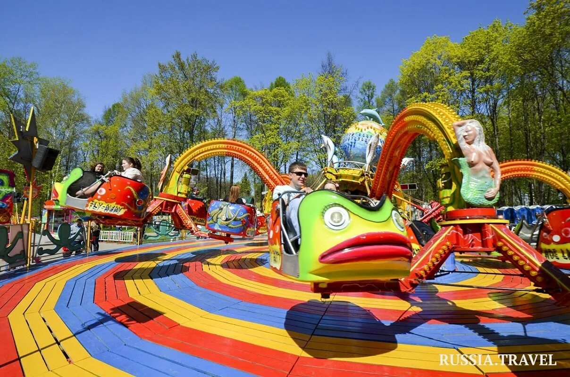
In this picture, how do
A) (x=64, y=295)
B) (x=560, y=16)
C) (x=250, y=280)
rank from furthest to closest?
(x=560, y=16) > (x=250, y=280) > (x=64, y=295)

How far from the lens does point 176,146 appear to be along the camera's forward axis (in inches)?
1130

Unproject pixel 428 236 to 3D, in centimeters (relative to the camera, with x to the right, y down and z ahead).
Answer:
(396, 133, 815)

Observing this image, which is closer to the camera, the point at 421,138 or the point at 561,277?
the point at 561,277

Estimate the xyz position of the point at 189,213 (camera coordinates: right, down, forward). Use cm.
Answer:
(-288, 76, 890)

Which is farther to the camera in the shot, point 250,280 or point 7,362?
point 250,280

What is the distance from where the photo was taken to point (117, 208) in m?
5.43

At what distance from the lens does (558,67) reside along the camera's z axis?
60.8ft

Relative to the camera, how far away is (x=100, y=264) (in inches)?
312

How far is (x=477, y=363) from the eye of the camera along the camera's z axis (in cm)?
300

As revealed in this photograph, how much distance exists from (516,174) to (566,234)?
4069 mm

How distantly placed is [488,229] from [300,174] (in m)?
2.69

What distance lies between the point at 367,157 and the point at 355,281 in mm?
9016

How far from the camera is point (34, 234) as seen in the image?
766cm

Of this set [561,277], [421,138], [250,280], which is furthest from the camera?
[421,138]

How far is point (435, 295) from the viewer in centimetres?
562

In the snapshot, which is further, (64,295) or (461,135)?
(64,295)

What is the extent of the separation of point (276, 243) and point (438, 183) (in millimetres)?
3380

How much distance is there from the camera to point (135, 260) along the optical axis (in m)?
8.69

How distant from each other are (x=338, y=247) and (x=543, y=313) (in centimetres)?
429

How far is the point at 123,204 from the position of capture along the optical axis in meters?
5.48

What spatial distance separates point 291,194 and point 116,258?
775cm

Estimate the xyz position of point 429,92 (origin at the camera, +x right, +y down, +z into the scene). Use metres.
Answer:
(12.44, -8.33, 25.52)
